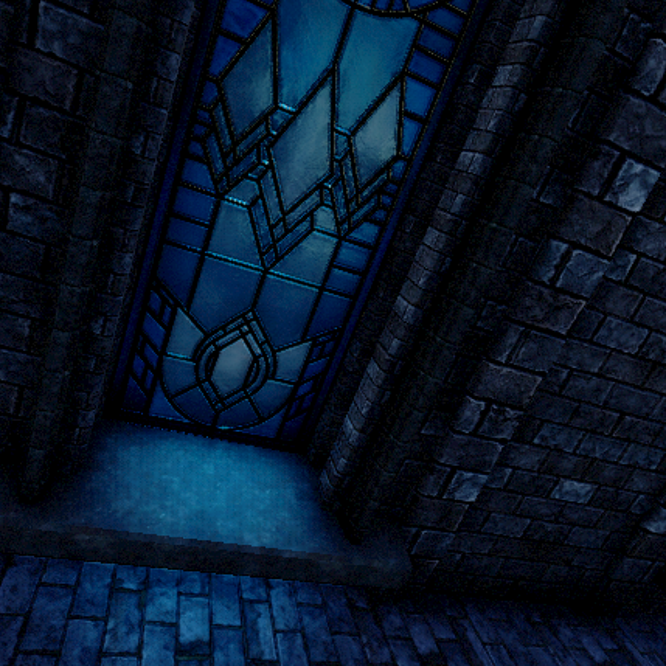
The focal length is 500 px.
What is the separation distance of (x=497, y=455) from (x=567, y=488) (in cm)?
78

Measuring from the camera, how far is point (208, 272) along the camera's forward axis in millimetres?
2730

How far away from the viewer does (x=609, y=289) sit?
117 inches

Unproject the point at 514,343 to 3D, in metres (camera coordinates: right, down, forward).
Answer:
(1.01, 0.06, 2.86)

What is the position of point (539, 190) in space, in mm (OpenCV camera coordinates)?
(1040, -724, 2604)

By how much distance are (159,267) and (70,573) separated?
5.85 feet

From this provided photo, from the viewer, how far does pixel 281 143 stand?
2.57 m

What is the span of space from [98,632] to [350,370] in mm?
1947

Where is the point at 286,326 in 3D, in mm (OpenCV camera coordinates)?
(-288, -36, 2975)

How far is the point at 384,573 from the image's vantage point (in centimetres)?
288

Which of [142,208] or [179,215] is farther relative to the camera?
[179,215]

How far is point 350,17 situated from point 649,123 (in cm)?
155

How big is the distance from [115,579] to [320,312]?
194 centimetres

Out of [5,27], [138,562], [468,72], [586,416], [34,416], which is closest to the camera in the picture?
[5,27]

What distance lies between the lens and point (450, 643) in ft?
10.8

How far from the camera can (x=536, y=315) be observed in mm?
2824

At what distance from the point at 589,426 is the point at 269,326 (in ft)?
7.22

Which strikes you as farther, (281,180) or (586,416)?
(586,416)

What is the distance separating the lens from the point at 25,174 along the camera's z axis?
1980 mm

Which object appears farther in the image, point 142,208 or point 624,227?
point 624,227

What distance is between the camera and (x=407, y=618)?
3.34 metres

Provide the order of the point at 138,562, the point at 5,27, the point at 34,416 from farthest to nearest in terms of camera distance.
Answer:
the point at 138,562 > the point at 34,416 > the point at 5,27

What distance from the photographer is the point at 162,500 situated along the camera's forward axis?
2.58 meters
